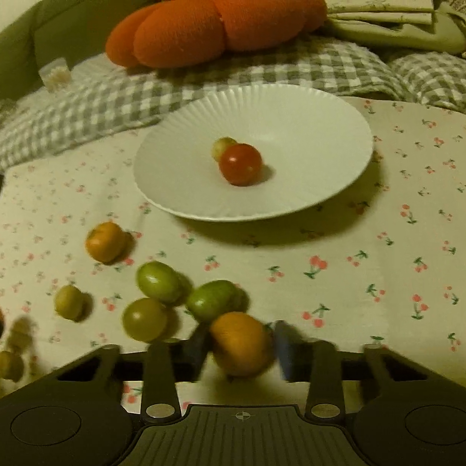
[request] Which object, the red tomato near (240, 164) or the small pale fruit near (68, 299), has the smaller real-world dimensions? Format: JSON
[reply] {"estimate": "small pale fruit"}
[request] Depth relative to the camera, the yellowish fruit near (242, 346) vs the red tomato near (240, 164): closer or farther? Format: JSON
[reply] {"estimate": "closer"}
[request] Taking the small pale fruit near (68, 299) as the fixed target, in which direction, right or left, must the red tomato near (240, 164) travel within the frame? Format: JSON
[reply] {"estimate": "left"}
